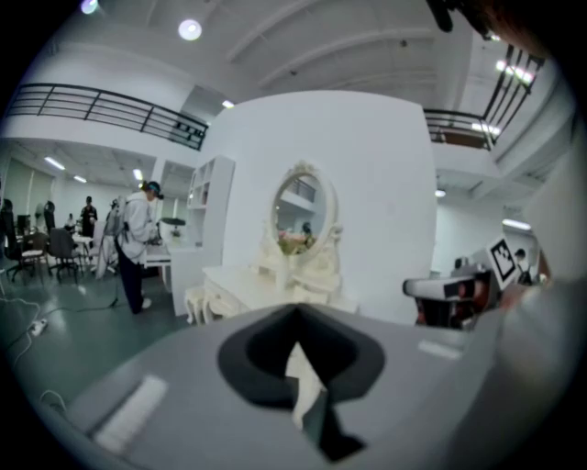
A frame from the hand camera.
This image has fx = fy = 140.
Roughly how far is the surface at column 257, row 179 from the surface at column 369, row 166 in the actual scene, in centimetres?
about 98.6 centimetres
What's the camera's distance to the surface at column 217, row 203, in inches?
about 57.2 inches
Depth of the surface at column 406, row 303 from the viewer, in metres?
about 0.554 metres
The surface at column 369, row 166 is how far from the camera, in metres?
about 0.708 metres
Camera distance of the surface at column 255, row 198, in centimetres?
about 125.8 centimetres
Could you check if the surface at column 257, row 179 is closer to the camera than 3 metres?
yes
